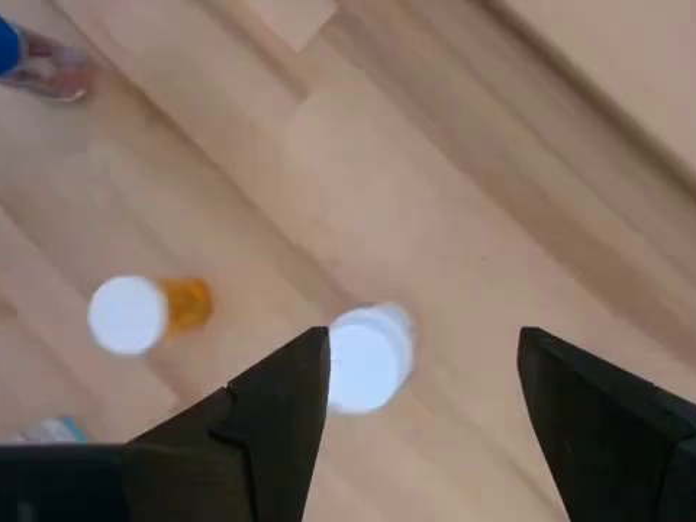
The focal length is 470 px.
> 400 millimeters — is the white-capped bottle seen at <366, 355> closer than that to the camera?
yep
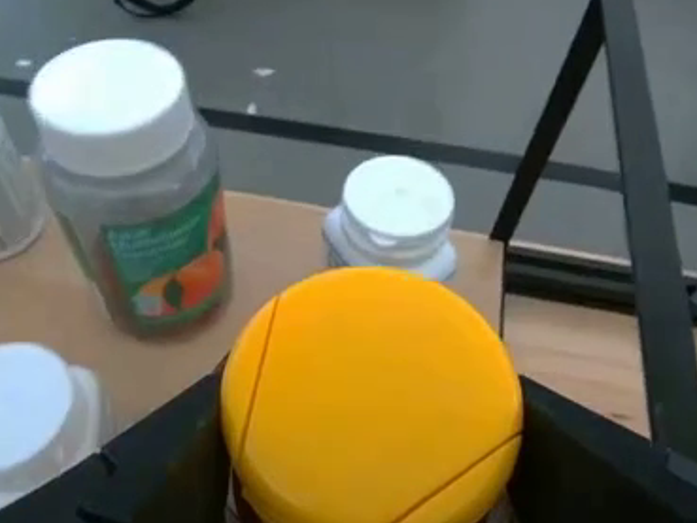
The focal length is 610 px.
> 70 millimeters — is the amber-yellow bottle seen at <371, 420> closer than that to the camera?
nope
